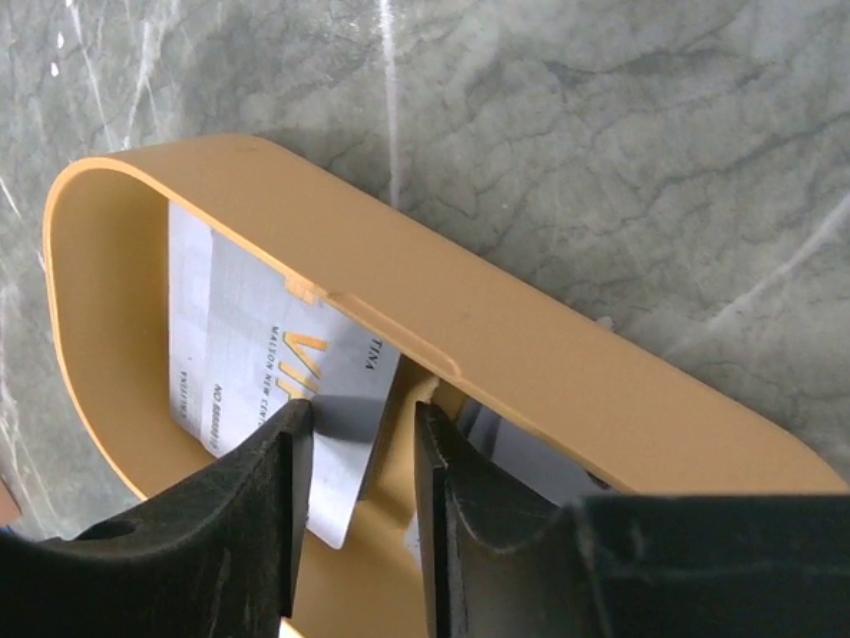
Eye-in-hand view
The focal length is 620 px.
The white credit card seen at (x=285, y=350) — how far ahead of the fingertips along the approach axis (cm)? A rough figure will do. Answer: about 1 centimetre
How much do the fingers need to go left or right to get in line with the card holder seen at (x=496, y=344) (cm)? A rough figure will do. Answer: 2 centimetres right
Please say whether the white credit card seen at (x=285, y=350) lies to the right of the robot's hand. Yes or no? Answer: no
